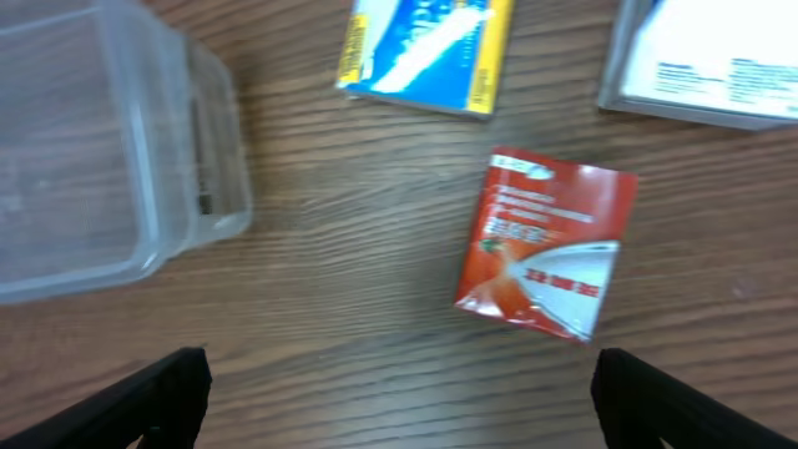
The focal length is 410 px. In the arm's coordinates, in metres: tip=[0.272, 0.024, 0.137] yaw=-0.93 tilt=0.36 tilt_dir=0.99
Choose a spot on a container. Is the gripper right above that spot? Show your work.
Container: at (79, 44)
Where the gripper would land: (428, 260)
Gap right in the picture: about -0.233 m
Gap up in the picture: about 0.136 m
Picture right, in the arm's axes = (cos(yaw), sin(yaw)) = (cos(-0.93), sin(-0.93)) = (0.598, -0.802)
Picture up, in the arm's axes = (-sin(yaw), cos(yaw)) = (0.802, 0.598)
Move = gap right * picture right + gap up * picture up = -0.233 * (0.598, -0.802) + 0.136 * (0.802, 0.598) = (-0.030, 0.268) m
New position = tip + move = (0.272, 0.024) + (-0.030, 0.268) = (0.242, 0.292) m
Length of the move = sqrt((-0.030)^2 + 0.268^2) = 0.270 m
Lined up (within 0.02 m)? 0.270 >= 0.02, so no
